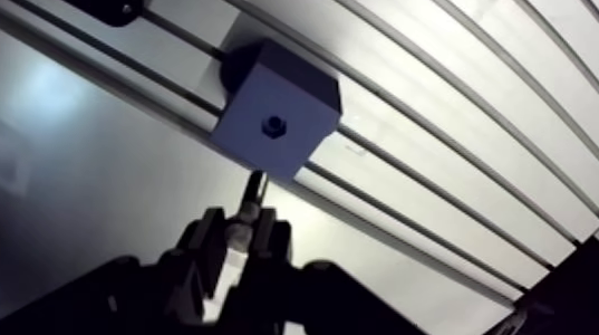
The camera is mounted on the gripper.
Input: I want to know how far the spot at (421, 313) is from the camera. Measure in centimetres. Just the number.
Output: 51.9
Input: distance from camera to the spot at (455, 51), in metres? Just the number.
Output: 0.353
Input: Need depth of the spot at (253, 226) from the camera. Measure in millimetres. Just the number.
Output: 171
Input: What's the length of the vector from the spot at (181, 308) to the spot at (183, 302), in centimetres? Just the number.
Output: 0.4
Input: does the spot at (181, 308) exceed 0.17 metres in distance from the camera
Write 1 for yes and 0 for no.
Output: 0
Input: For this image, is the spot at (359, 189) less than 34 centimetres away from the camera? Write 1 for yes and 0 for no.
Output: 0
